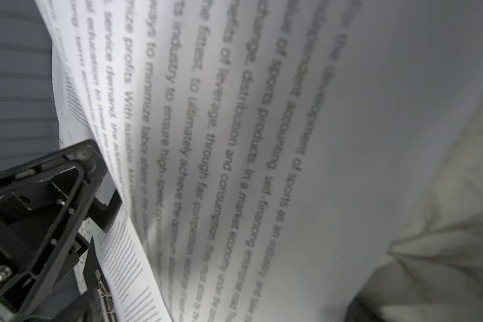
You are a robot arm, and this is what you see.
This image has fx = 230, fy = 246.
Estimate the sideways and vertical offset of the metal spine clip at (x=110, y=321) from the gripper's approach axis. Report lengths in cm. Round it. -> 18 centimeters to the left, 31 centimeters down
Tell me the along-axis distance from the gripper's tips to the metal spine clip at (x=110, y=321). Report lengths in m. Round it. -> 0.19 meters
